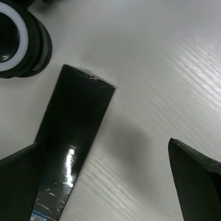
The z-distance from the camera to the flat glossy black box @ [76, 126] is 156 mm.
The distance of the spot at [93, 183] from the spot at [212, 114] is about 123 mm.
In this image, the depth of the spot at [205, 215] is roughly 88 mm.
Measured in 3D, the distance from the spot at [65, 179] to the flat glossy black box @ [76, 126] is 42 mm.
The spot at [212, 114] appears at a camera distance of 181 mm.
In camera coordinates, the spot at [8, 99] has a depth of 197 mm.
The spot at [1, 8] has a depth from the camera of 144 mm.
